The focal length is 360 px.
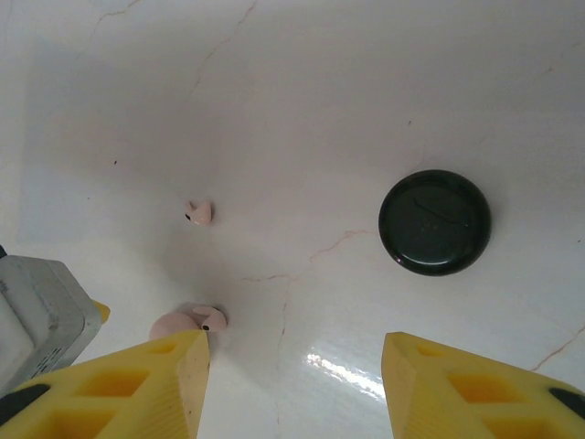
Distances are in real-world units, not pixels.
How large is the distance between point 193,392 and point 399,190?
0.127 meters

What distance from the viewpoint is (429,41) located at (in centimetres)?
17.8

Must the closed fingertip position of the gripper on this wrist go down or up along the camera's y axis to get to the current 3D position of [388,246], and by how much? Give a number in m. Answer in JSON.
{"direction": "up", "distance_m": 0.020}

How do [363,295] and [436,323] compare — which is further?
[363,295]

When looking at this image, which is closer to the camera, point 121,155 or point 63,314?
point 63,314

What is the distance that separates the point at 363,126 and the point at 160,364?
16.3 centimetres

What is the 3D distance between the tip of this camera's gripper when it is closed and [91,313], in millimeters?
94

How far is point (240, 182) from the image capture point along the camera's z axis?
243 mm

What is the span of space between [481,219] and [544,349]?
6.4cm

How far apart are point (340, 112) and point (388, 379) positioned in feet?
0.504

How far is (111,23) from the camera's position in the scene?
325 mm

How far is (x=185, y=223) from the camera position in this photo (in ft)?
0.896

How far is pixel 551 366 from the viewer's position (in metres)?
0.152

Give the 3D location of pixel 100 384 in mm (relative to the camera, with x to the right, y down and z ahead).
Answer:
(-37, 32, 69)

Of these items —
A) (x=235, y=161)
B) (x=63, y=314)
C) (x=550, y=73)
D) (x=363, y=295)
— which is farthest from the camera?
(x=235, y=161)

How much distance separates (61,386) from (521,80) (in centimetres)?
19.5

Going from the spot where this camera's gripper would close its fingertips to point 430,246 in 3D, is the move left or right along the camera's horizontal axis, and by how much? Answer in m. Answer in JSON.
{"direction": "right", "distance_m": 0.062}

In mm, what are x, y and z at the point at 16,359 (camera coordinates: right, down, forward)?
(-91, 48, 119)

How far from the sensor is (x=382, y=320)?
19.1cm

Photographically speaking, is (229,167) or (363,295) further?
(229,167)

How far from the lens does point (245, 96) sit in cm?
24.1

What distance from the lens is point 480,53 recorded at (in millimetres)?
166

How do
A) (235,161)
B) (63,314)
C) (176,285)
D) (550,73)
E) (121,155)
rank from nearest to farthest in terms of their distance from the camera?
(63,314), (550,73), (235,161), (176,285), (121,155)

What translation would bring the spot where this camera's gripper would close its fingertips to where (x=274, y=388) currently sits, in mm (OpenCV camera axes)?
(-11, 75, 135)

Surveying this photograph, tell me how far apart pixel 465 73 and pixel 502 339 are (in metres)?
0.125

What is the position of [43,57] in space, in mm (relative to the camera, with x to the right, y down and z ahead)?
(-275, -180, 396)

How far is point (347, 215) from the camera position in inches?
7.95
